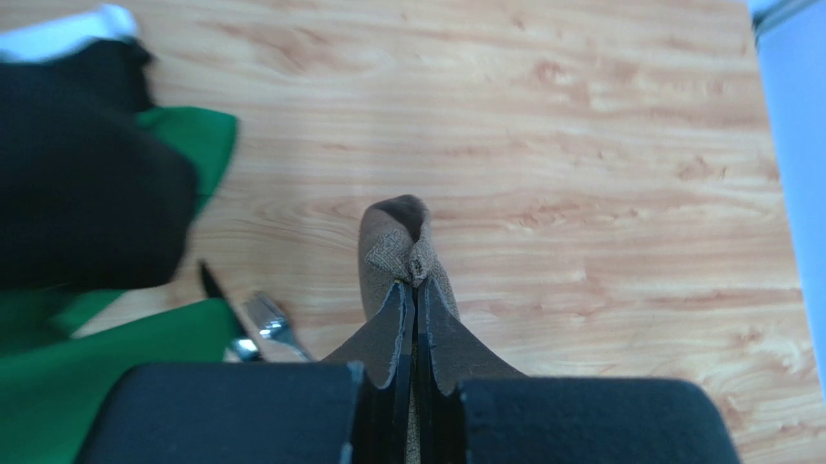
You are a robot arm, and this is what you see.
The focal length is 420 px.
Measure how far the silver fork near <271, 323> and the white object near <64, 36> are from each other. 33.8 cm
